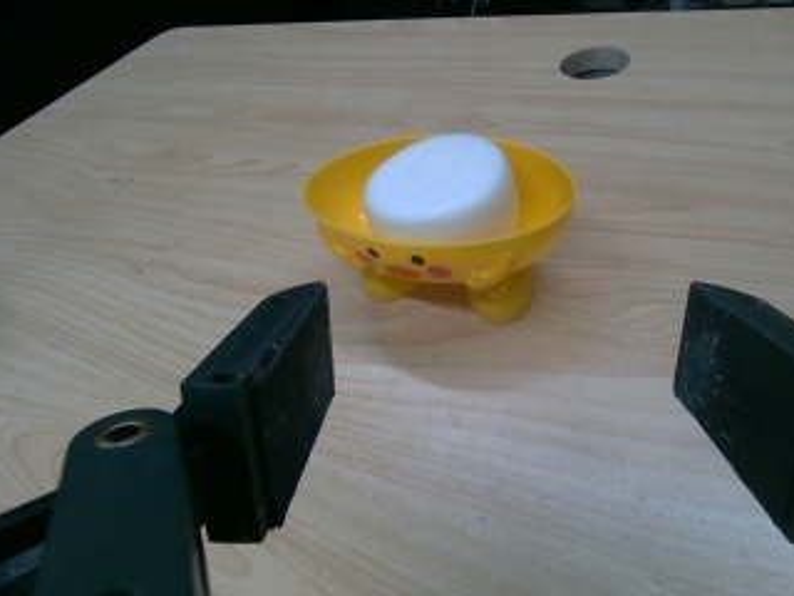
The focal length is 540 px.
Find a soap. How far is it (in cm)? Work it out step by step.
Pixel: (445, 187)
Edge pixels: (365, 188), (517, 188)
Apparent size = 517 - 365 = 152 px
True size ~ 6.4 cm
Depth = focal length * true size / apparent size = 540 * 6.4 / 152 = 22.7 cm
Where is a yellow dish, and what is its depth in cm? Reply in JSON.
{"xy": [487, 261], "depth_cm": 21.0}
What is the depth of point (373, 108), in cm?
41.7
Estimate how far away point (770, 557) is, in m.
0.17
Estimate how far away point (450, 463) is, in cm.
20.6
